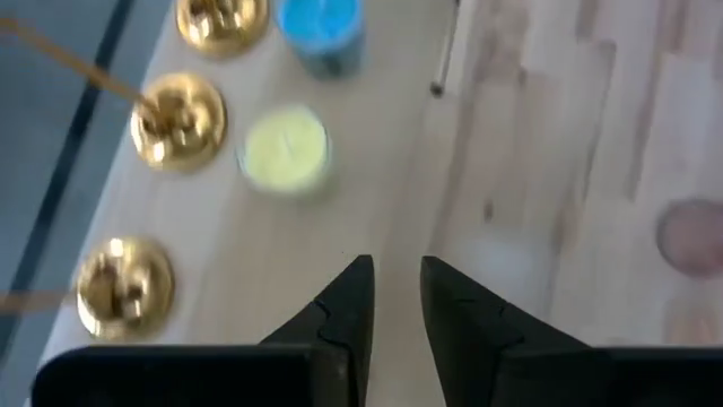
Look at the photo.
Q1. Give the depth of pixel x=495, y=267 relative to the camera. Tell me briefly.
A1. Somewhere near 0.350 meters.

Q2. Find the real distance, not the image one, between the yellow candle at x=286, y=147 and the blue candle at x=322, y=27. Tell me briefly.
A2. Looks like 0.073 meters.

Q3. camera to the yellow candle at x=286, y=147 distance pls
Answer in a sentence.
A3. The yellow candle at x=286, y=147 sits about 0.201 meters away.

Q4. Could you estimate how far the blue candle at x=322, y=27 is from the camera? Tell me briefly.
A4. Estimated at 0.209 meters.

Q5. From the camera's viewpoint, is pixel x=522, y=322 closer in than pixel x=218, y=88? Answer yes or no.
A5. Yes.

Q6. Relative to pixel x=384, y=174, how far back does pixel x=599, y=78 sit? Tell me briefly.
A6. Estimated 0.136 meters.

